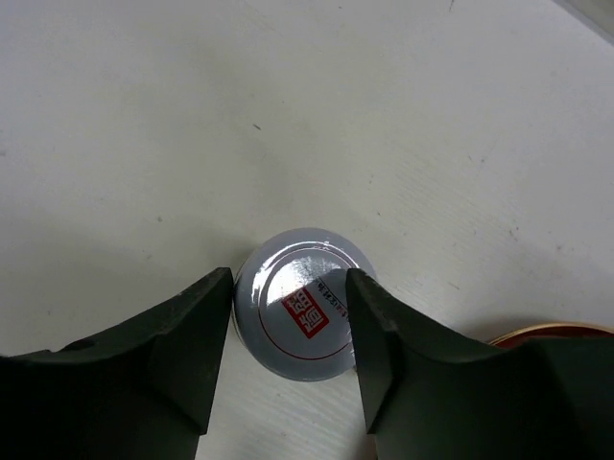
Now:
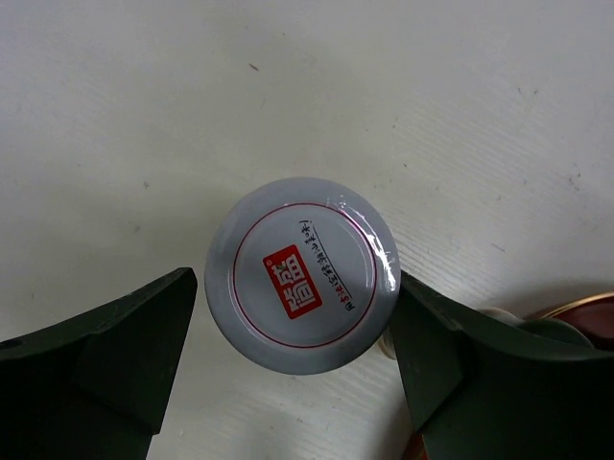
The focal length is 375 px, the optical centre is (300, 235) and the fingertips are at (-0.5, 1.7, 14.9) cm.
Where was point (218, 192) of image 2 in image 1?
[222, 232]
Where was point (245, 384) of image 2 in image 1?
[235, 401]
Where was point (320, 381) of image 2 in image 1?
[303, 399]
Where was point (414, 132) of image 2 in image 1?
[387, 187]
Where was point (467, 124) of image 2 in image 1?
[429, 183]
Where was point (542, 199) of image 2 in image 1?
[489, 247]
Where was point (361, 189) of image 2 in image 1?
[343, 232]
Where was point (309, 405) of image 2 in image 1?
[292, 421]
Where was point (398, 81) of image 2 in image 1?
[374, 145]
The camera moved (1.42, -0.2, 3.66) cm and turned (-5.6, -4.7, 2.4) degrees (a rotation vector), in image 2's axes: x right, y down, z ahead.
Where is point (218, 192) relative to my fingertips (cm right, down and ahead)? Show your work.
Same point in image 1: (222, 232)
Lens distortion: small
Without the rotation = (222, 232) rotated by (5.6, 4.7, -2.4) degrees = (253, 198)
Shift in x = 253 − 218 = 35 px
Pixels from centre = 253 − 300 = -47 px
Depth = (focal length × move right − pixels from centre × move ahead) / shift = (375 × 1.42 − (-47) × 3.66) / 35 = (532.5 − (-172.02)) / 35 = 704.52 / 35 = 20.1 cm
Right of the camera = (x − centre x) × depth / focal length = (218 − 300) × 20.1 / 375 = -4.4 cm
Down from the camera = (y − centre y) × depth / focal length = (192 − 235) × 20.1 / 375 = -2.3 cm
From the fingertips = (right, down, depth) − fingertips = (-4.4, -2.3, 20.1) − (-0.5, 1.7, 14.9) = (-3.9, -4.0, 5.2) cm
Would the fingertips close on that exact spot? no
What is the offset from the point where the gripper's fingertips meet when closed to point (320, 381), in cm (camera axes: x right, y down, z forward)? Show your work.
Same point in image 1: (303, 399)
Lens distortion: small
Without the rotation = (303, 399) rotated by (5.6, 4.7, -2.4) degrees = (339, 357)
Shift in y = 357 − 381 = -24 px
Pixels from centre = 357 − 235 = 122 px
Depth = (focal length × move down − pixels from centre × move ahead) / shift = (375 × (-0.2) − 122 × 3.66) / (-24) = (-75 − 446.52) / (-24) = -521.52 / (-24) = 21.7 cm
Right of the camera = (x − centre x) × depth / focal length = (320 − 300) × 21.7 / 375 = 1.2 cm
Down from the camera = (y − centre y) × depth / focal length = (381 − 235) × 21.7 / 375 = 8.4 cm
From the fingertips = (right, down, depth) − fingertips = (1.2, 8.4, 21.7) − (-0.5, 1.7, 14.9) = (1.7, 6.7, 6.8) cm
Would the fingertips close on that exact spot? no
